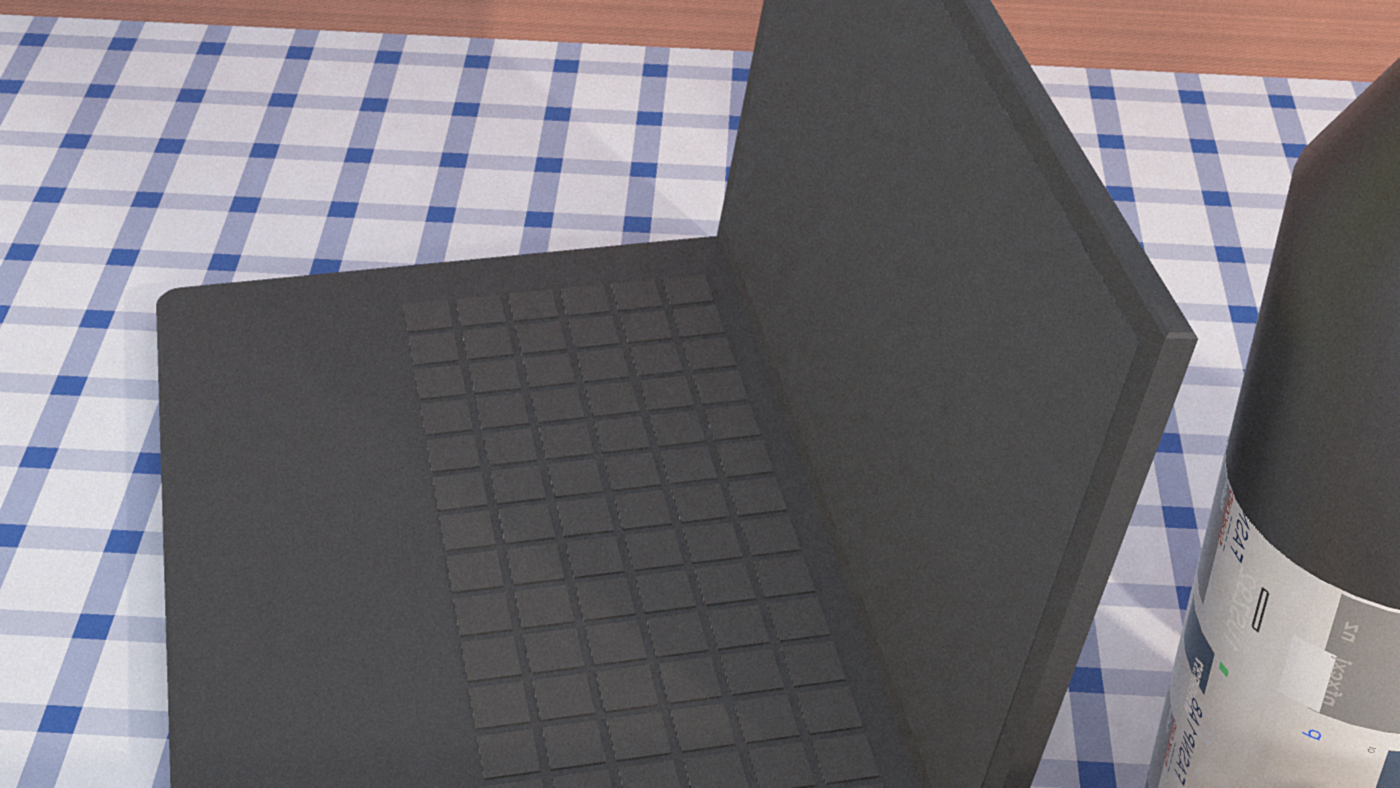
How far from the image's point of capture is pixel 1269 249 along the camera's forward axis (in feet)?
2.816

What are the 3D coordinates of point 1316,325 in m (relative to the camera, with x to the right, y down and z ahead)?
(0.130, -0.014, 0.464)

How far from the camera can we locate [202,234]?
845mm

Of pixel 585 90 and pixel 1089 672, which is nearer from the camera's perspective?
pixel 1089 672

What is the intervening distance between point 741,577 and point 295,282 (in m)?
0.219

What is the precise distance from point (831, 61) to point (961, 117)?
0.377 ft

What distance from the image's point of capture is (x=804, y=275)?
2.391ft

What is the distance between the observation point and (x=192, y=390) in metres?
0.754

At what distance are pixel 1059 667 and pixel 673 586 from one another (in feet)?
0.564

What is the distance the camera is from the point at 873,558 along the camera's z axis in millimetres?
664

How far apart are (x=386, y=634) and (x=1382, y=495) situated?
31.6 cm

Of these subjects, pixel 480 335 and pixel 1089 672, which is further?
pixel 480 335

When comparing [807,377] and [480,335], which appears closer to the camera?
[807,377]

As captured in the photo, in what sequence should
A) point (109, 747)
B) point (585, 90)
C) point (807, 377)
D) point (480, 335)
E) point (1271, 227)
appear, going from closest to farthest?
point (109, 747)
point (807, 377)
point (480, 335)
point (1271, 227)
point (585, 90)

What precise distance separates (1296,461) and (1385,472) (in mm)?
22

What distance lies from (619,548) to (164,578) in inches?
5.59

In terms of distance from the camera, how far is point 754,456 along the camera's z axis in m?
0.735

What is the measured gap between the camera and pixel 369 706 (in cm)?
64.5

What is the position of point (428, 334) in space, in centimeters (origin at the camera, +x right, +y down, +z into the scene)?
(-9.6, -2.1, 78.0)

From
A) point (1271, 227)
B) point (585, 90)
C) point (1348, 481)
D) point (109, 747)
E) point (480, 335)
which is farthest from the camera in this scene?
point (585, 90)

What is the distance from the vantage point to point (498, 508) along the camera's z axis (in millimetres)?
713

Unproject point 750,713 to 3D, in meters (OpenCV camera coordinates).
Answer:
(0.015, 0.094, 0.646)

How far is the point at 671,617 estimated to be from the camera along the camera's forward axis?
67.5 centimetres
